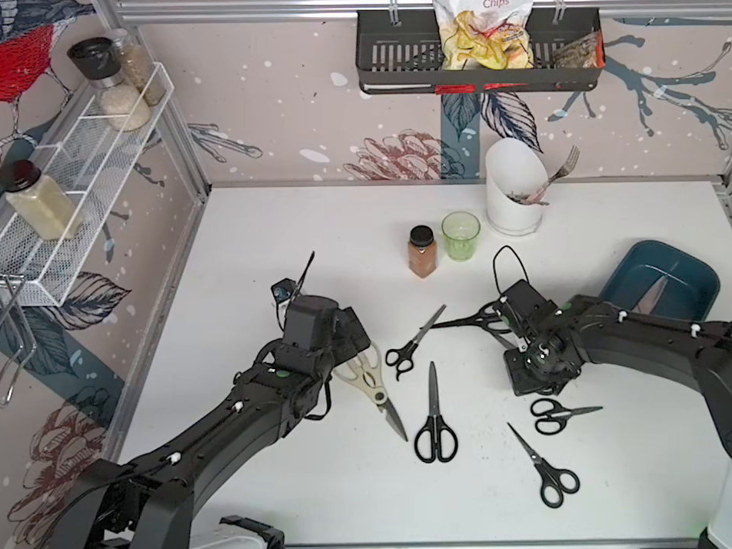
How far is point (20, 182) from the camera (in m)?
0.653
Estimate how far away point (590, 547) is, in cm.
78.2
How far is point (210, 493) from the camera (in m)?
0.499
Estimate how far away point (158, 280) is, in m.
1.133
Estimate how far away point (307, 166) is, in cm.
124.6
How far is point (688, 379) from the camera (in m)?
0.534
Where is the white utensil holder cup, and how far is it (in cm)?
(516, 174), 107.8 cm
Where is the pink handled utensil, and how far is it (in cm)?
(571, 161), 105.1 cm
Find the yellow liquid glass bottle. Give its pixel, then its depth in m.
(41, 201), 0.673 m
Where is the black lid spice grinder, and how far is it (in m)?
(98, 61), 0.787 m
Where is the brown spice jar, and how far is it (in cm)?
(423, 244), 100.8 cm
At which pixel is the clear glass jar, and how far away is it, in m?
(137, 62), 0.863 m
